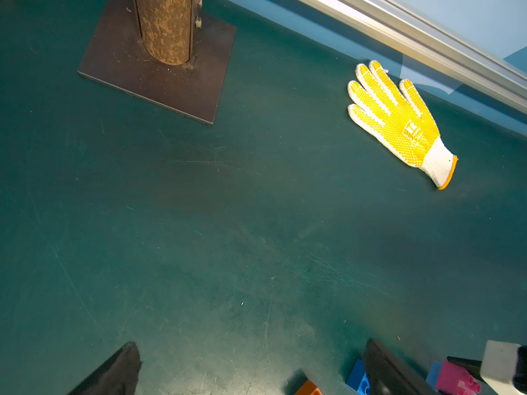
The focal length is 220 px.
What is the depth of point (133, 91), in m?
0.251
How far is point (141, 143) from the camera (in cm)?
24.4
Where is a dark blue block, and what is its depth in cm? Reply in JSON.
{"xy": [358, 380], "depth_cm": 25.4}
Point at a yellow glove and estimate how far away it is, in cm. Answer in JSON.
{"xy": [392, 114], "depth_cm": 35.7}
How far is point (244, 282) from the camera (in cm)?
24.9
